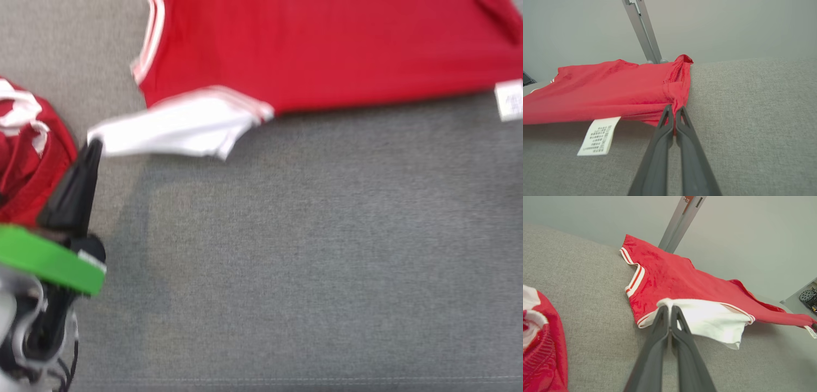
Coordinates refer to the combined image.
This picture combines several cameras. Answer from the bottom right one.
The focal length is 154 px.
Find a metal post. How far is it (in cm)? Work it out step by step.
Pixel: (679, 222)
Edge pixels: (672, 214), (690, 225)
Size in pixels = √((690 − 672)² + (225 − 214)²) = 21 px
Real size ≈ 7.8 cm
Distance = focal length × real size ÷ size in pixels = 154 × 7.8 ÷ 21 = 57.2 cm
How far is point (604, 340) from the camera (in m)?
0.184
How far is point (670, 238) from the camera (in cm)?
63.4
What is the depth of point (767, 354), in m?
0.314
